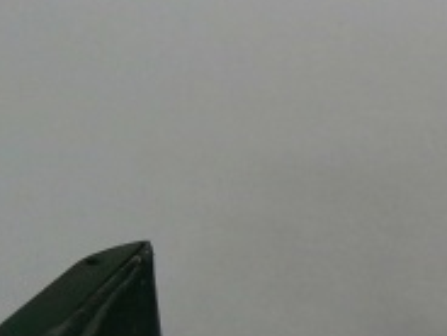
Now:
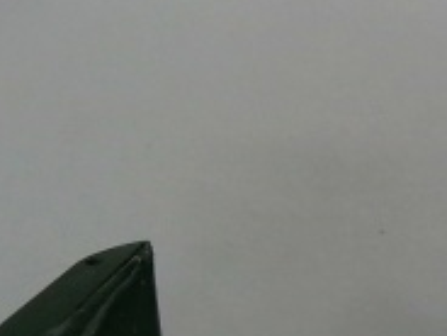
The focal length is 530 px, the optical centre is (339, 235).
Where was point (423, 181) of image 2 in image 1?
out of view
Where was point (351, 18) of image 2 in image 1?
[414, 56]
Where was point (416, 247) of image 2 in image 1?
out of view
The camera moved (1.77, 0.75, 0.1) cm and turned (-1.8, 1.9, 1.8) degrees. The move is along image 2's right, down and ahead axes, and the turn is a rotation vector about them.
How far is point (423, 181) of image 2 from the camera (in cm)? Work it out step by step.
In image 1: out of view, so can't triangulate
Estimated depth ≈ 18.2 cm
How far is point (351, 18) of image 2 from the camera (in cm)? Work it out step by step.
In image 1: (414, 56)
Lens distortion: small
Without the rotation = (414, 56) rotated by (1.8, -1.9, -1.8) degrees = (391, 36)
Shift in x = 391 - 351 = 40 px
Pixels from centre = 391 - 339 = 52 px
Depth = (focal length · move right - pixels from centre · move ahead) / shift = (530 · 1.77 - 52 · 0.1) / 40 = (938.1 - 5.2) / 40 = 932.9 / 40 = 23.3 cm
